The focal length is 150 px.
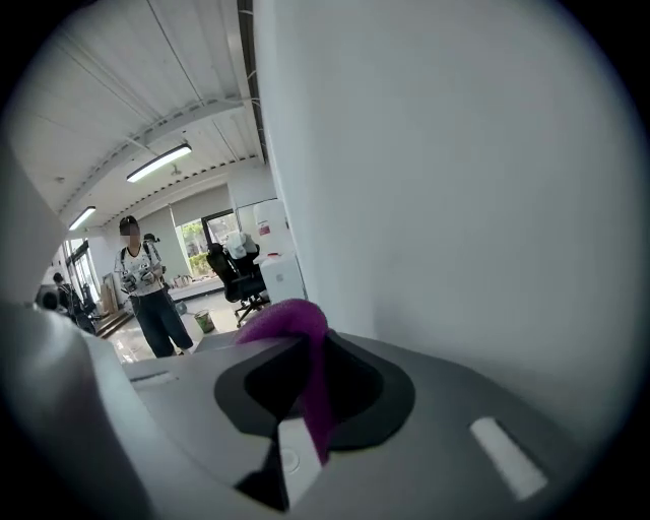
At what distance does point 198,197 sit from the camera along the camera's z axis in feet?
10.70

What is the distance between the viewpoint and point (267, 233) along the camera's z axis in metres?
1.21

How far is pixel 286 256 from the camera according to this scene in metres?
1.27

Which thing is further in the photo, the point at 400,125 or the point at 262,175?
the point at 262,175

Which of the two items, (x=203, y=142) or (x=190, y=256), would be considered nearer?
(x=203, y=142)

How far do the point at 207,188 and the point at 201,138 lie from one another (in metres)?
1.69

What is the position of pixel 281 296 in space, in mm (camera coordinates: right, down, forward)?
(-369, 334, 1298)

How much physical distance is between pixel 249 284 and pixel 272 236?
1067 millimetres

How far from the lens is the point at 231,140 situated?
219.9 cm

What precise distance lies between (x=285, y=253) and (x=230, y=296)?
1257 mm

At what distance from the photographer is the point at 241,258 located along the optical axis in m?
2.19

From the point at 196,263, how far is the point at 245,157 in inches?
125.48

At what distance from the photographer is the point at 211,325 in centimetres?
183.4

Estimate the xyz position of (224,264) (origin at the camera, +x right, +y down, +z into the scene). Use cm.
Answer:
(-147.6, 9.7, 205.9)

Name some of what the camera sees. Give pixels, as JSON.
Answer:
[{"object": "cloth", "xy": [294, 322]}, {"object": "office chair", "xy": [239, 273]}, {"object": "person", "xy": [148, 295]}]

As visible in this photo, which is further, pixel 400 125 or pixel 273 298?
pixel 273 298

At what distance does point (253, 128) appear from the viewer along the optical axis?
1.84 meters

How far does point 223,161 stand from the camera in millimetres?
2870
